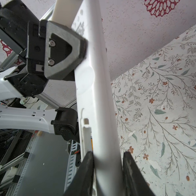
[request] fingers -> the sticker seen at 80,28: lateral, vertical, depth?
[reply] 0.027 m left, 0.094 m up and 0.065 m forward, gripper frame.
